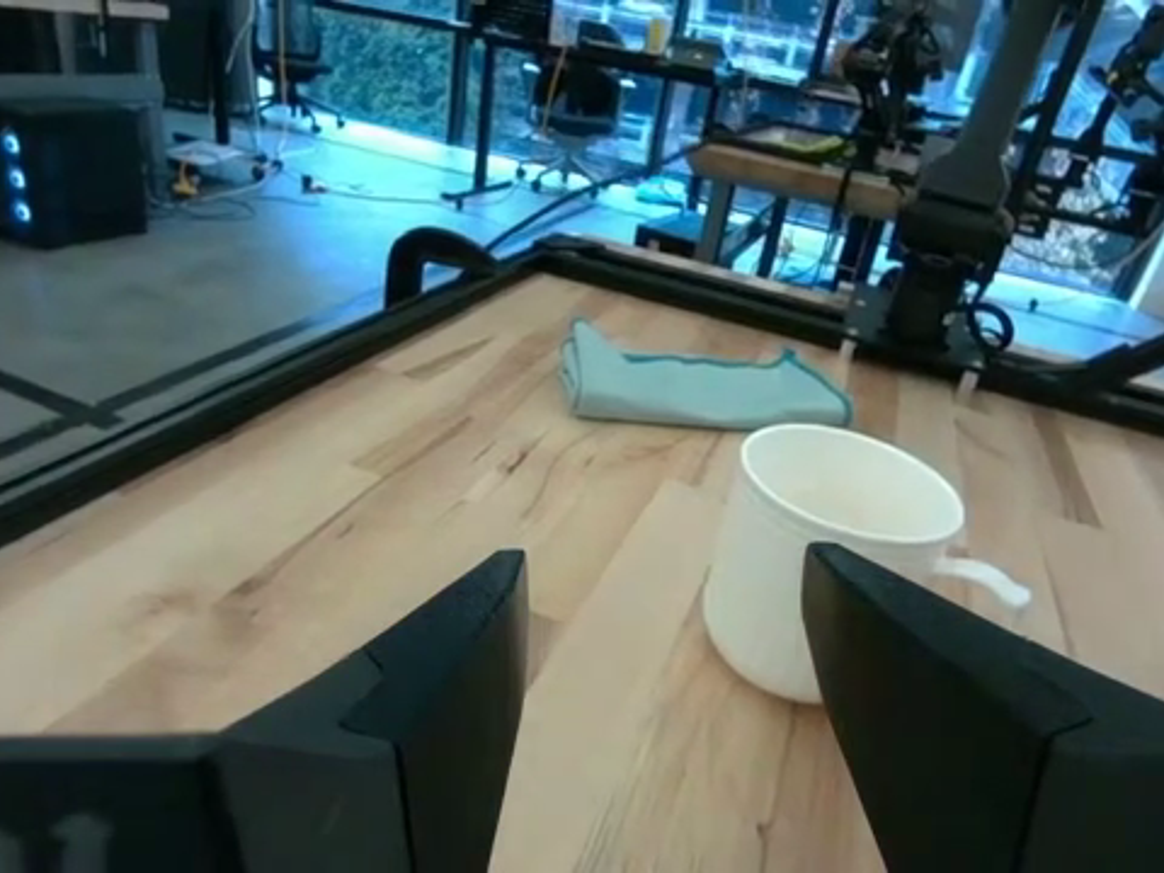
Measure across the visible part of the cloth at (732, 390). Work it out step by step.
Real span: about 21.1 cm
Edge pixels: (561, 366), (852, 407)
Span in the image = sqrt((852 - 561)^2 + (407 - 366)^2) = 294 px
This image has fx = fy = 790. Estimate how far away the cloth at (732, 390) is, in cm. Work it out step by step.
Distance = focal length * real span / span in the image = 790 * 21.1 / 294 = 56.7 cm
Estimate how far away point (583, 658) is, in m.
0.327
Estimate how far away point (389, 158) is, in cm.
466.5
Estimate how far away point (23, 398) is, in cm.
190.4
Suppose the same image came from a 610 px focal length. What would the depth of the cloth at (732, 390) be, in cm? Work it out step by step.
Distance = focal length * real span / span in the image = 610 * 21.1 / 294 = 43.8 cm
